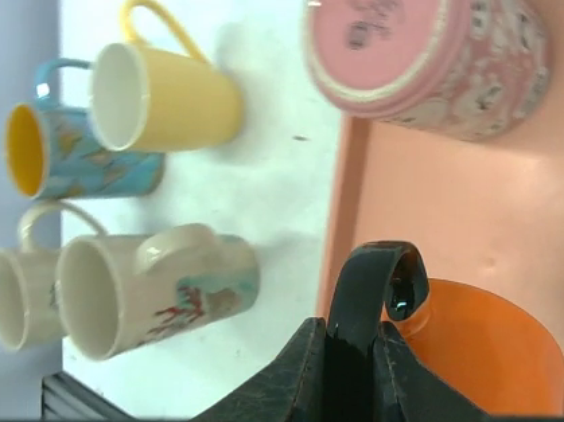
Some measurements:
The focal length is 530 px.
What would you say the width of the yellow mug seen at (156, 100) is?

~9.9 centimetres

closer one? the yellow mug seen at (156, 100) / the orange mug seen at (471, 336)

the orange mug

distance camera the pink mug seen at (423, 40)

~21.1 centimetres

